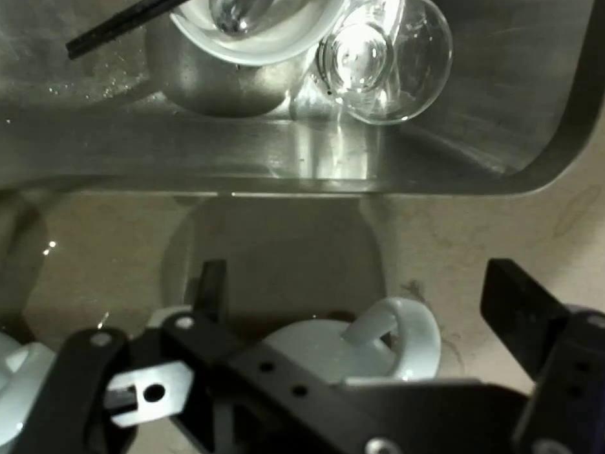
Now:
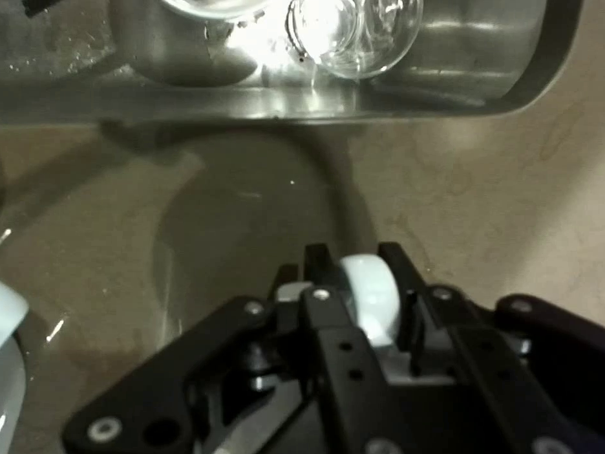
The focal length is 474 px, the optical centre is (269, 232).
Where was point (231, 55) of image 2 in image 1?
[261, 86]
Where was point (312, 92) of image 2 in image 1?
[337, 130]
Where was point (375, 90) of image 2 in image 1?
[400, 132]
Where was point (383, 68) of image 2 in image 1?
[406, 117]
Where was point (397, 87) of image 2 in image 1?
[421, 133]
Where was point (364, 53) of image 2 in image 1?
[390, 95]
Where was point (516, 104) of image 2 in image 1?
[530, 186]
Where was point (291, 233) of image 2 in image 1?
[307, 293]
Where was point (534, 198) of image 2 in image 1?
[545, 271]
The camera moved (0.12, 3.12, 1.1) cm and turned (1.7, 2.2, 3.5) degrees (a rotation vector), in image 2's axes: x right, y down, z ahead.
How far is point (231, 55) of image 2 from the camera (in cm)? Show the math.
Match in image 1: (261, 86)
Lens distortion: small
Corrected for the turn = (261, 86) rotated by (-1.7, -2.2, -3.5) degrees = (235, 102)
Disparity in y = 102 - 55 = 47 px
Pixels from centre = 102 - 232 = -130 px
Depth = (focal length * move down - pixels from centre * move ahead) / disparity = (474 * 3.12 - (-130) * 1.1) / 47 = (1478.88 - (-143)) / 47 = 1621.88 / 47 = 34.5 cm
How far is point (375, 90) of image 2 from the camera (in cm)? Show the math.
Match in image 1: (400, 132)
Lens distortion: small
Corrected for the turn = (400, 132) rotated by (-1.7, -2.2, -3.5) degrees = (374, 140)
Disparity in y = 140 - 90 = 50 px
Pixels from centre = 140 - 232 = -92 px
Depth = (focal length * move down - pixels from centre * move ahead) / disparity = (474 * 3.12 - (-92) * 1.1) / 50 = (1478.88 - (-101.2)) / 50 = 1580.08 / 50 = 31.6 cm
